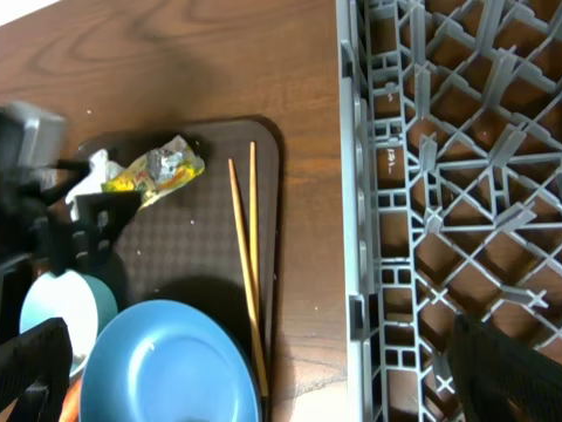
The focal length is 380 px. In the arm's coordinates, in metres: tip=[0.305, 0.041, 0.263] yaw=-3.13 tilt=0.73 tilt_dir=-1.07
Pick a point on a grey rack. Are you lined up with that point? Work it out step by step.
Grey rack: at (395, 80)
Where the gripper would land if it went straight down: (368, 308)
Offset right in the image ≈ 0.025 m
Offset up in the image ≈ 0.206 m
Image right, in the arm's axes = (cos(yaw), sin(yaw)) = (cos(-3.13), sin(-3.13)) = (-1.000, -0.012)
Image up, in the arm's axes = (-sin(yaw), cos(yaw)) = (0.012, -1.000)
Move = offset right × image right + offset up × image up = 0.025 × (-1.000, -0.012) + 0.206 × (0.012, -1.000) = (-0.023, -0.206) m
Target = tip + move = (0.305, 0.041) + (-0.023, -0.206) = (0.282, -0.165) m
Distance to move = √((-0.023)² + (-0.206)²) = 0.207 m
Lined up (within 0.02 m)? 0.207 ≥ 0.02, so no
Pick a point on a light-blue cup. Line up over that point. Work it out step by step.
Light-blue cup: at (72, 297)
Where the gripper would land if it went straight down: (368, 308)
Offset right in the image ≈ -0.355 m
Offset up in the image ≈ -0.001 m
Image right, in the arm's axes = (cos(yaw), sin(yaw)) = (cos(-3.13), sin(-3.13)) = (-1.000, -0.012)
Image up, in the arm's axes = (-sin(yaw), cos(yaw)) = (0.012, -1.000)
Move = offset right × image right + offset up × image up = -0.355 × (-1.000, -0.012) + (-0.001) × (0.012, -1.000) = (0.355, 0.005) m
Target = tip + move = (0.305, 0.041) + (0.355, 0.005) = (0.660, 0.046) m
Distance to move = √(0.355² + 0.005²) = 0.355 m
Lined up before the move (within 0.02 m)? 0.355 ≥ 0.02, so no
